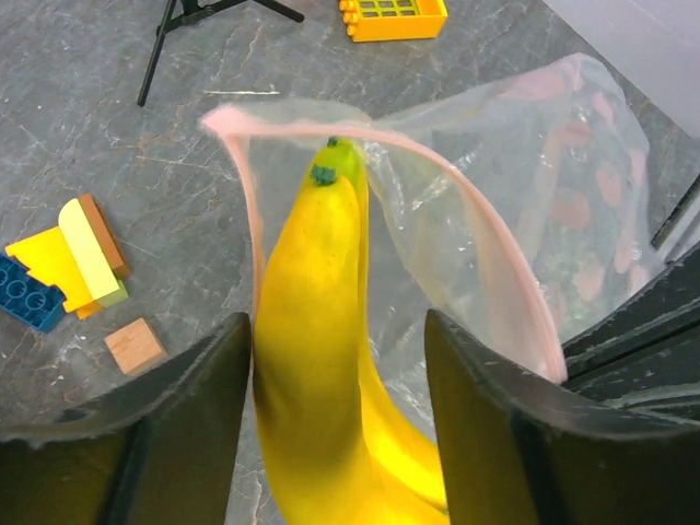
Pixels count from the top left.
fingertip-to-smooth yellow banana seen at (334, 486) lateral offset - Left 0.1 cm
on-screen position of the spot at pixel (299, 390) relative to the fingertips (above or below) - Below
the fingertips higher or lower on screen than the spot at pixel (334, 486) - Higher
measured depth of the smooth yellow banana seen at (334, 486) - 13.7 cm
